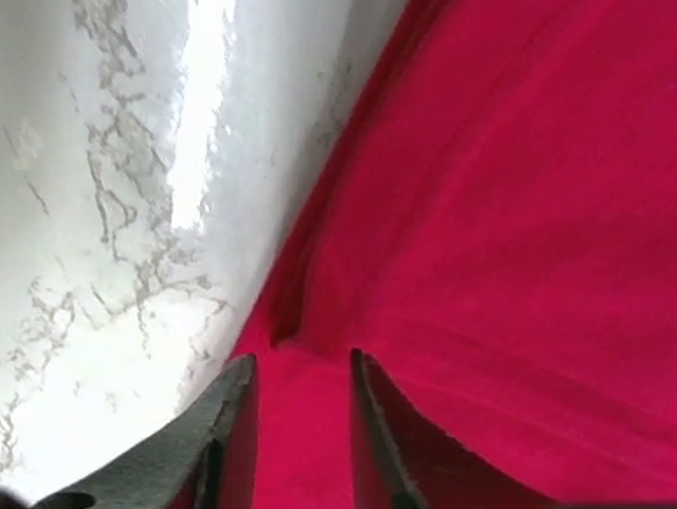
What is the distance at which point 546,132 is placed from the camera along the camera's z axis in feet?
0.440

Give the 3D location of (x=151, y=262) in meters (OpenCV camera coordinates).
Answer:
(-0.044, 0.002, 0.160)

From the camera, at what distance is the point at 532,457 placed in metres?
0.179

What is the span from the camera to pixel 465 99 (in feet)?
0.430

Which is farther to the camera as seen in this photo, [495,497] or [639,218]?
[639,218]

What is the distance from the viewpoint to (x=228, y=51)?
13.3 cm

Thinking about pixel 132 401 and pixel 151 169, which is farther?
pixel 132 401

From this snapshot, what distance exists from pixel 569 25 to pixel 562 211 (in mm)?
38

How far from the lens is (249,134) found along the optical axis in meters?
0.142

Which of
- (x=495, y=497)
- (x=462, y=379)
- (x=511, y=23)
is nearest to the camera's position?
(x=495, y=497)

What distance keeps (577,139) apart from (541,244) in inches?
0.95

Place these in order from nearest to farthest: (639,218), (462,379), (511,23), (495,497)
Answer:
1. (495,497)
2. (511,23)
3. (639,218)
4. (462,379)

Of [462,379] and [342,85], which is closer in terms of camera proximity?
[342,85]

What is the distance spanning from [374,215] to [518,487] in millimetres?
74

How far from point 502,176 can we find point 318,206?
1.51 inches

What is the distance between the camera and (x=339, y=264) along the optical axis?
0.493 feet

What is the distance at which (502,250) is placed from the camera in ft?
0.487

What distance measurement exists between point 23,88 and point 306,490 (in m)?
0.131

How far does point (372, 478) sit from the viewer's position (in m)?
0.101

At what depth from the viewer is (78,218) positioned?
154 mm

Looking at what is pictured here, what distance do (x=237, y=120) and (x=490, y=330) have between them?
0.241 ft

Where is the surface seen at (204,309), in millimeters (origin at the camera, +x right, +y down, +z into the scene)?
(-33, 14, 166)

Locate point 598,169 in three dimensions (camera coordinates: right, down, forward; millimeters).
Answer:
(51, -17, 139)
